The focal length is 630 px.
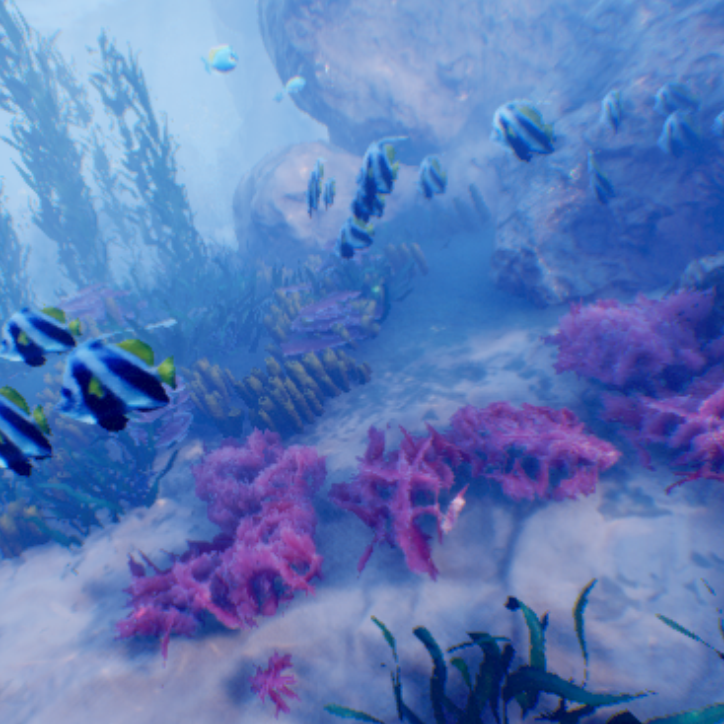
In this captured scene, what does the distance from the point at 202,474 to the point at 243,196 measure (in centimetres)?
934

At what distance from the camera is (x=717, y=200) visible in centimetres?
819

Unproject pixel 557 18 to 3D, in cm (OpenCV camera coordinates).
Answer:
(373, -676, 1386)

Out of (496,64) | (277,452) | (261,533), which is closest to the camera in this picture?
(261,533)

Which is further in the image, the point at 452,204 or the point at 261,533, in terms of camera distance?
the point at 452,204

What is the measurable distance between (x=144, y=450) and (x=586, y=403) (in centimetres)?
528

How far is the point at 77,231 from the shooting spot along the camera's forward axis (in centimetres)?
1221

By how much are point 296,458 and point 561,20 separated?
11.5 metres

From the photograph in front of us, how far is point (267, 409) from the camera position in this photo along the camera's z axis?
783 centimetres

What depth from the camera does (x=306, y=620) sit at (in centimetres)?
497

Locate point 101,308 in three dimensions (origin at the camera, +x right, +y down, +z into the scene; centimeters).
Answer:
(-485, -97, 1121)

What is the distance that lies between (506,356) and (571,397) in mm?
1213

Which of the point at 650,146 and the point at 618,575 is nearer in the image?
the point at 618,575

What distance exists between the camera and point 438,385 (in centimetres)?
753

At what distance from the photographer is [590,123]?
379 inches

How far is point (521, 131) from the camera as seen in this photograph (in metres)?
7.00

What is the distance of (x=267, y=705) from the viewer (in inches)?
170

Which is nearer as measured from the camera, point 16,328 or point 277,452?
point 16,328

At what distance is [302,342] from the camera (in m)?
9.31

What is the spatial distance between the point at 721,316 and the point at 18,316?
228 inches

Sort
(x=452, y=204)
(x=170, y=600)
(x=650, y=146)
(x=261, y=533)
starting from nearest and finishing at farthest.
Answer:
(x=170, y=600) < (x=261, y=533) < (x=650, y=146) < (x=452, y=204)

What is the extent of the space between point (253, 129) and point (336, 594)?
1147 inches

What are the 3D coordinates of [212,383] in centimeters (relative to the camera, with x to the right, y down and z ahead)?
(-220, 33, 892)
